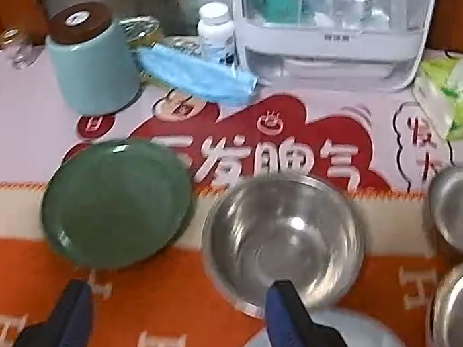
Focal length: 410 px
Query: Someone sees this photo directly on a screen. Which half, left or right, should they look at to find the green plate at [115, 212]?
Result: left
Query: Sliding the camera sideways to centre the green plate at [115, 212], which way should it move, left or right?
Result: left
